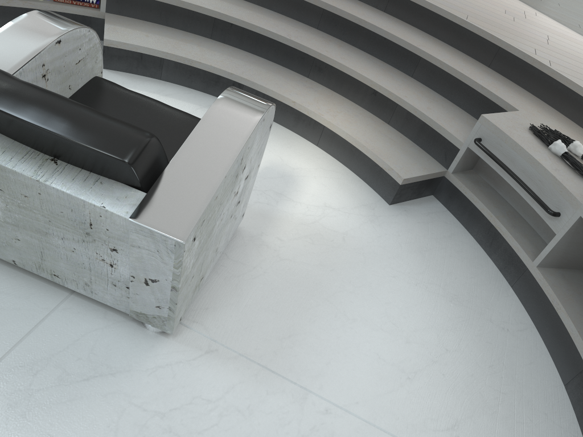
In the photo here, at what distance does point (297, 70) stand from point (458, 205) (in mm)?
1232

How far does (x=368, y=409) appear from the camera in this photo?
1.63m

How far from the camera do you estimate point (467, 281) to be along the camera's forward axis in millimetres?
2282

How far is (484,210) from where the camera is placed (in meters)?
2.50

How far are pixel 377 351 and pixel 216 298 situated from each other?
2.00ft

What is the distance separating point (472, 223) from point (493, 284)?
36 centimetres

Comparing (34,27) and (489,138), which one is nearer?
(34,27)

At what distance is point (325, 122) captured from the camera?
2703mm

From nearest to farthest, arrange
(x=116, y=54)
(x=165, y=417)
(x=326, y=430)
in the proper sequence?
1. (x=165, y=417)
2. (x=326, y=430)
3. (x=116, y=54)

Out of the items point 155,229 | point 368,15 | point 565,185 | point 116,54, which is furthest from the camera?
point 368,15

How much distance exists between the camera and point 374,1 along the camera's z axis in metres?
3.33

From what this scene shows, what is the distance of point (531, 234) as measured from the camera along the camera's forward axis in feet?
7.94

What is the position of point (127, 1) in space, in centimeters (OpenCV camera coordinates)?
(-94, -115, 288)

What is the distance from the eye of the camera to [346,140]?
8.75ft

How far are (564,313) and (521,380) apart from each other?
35cm

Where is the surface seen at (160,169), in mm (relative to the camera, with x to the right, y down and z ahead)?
(-354, -91, 1366)

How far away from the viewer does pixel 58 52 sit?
1.57 metres

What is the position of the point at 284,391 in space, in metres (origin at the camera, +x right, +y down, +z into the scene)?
(-0.02, 0.59, 1.59)

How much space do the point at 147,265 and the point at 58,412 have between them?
460mm

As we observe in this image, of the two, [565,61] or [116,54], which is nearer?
[116,54]

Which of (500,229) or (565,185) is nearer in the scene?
(565,185)

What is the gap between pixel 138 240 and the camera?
1272 mm

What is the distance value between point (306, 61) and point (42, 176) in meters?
2.02
